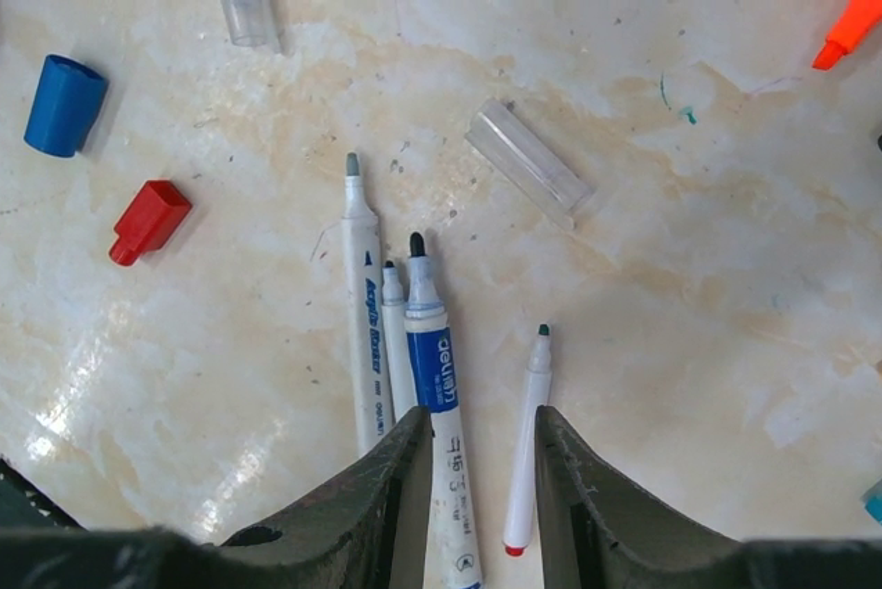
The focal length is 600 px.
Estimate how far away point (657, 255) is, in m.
0.19
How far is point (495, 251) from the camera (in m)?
0.20
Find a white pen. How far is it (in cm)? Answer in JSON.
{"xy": [537, 374], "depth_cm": 20.0}
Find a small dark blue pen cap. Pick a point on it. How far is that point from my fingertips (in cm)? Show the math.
Where the fingertips would meet: at (484, 419), depth ≈ 14.9 cm
Small dark blue pen cap: at (69, 93), depth ≈ 19.9 cm
Ahead = object depth - fingertip depth = 19.9 - 14.9 = 5.0 cm
Right of the fingertips ≈ -14.1 cm
Down from the fingertips ≈ -10.2 cm
Total distance = √(ahead² + right² + down²) = √(5.0² + (-14.1)² + (-10.2)²) = 18.1 cm
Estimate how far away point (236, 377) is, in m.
0.23
